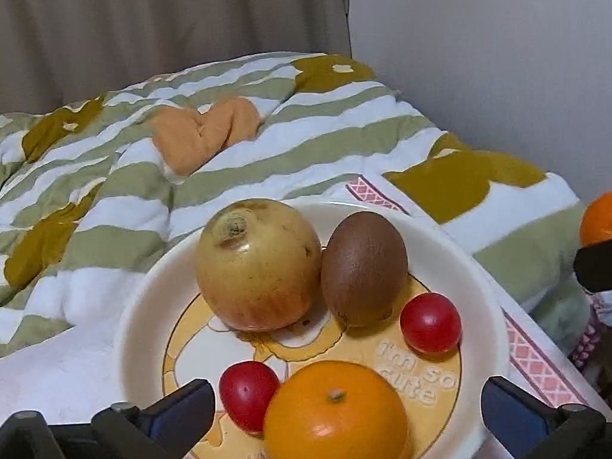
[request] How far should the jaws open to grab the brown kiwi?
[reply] 4.8 cm
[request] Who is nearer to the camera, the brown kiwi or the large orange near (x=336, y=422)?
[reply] The large orange
